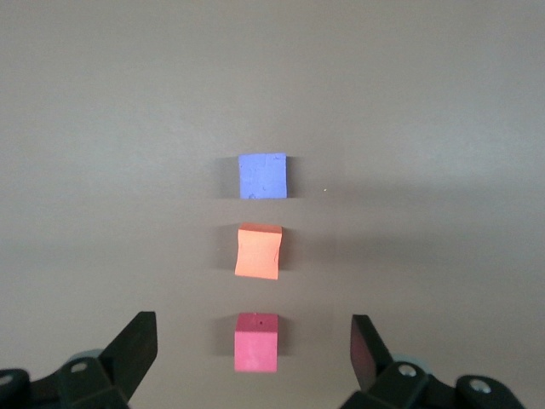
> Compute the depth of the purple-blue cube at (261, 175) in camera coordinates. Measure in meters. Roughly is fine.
0.43
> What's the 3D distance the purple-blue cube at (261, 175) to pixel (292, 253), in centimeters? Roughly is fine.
14
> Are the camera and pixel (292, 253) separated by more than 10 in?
yes
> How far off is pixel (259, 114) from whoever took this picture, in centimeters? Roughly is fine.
48
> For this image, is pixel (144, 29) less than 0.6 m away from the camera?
yes
